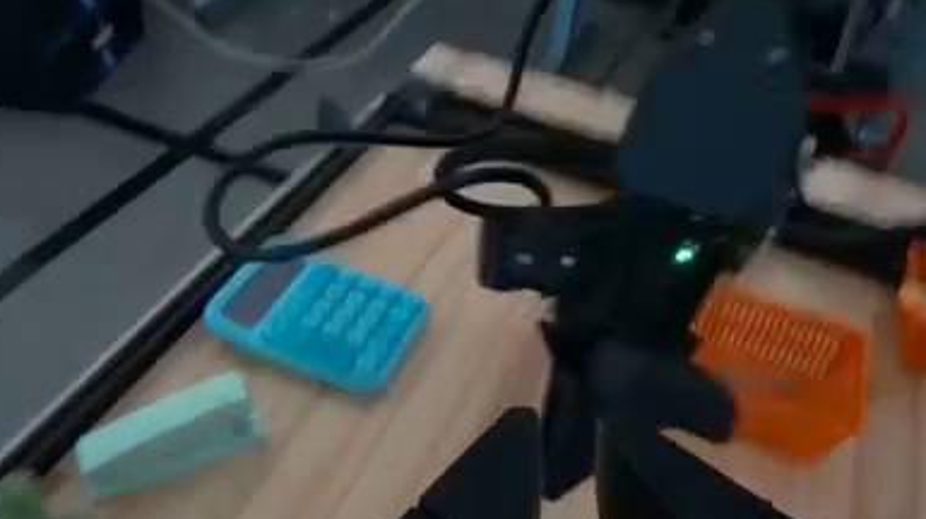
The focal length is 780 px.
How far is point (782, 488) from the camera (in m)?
0.579
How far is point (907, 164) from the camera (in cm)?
252.6
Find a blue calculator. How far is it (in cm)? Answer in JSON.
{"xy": [306, 313], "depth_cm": 61.7}
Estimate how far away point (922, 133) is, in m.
2.684
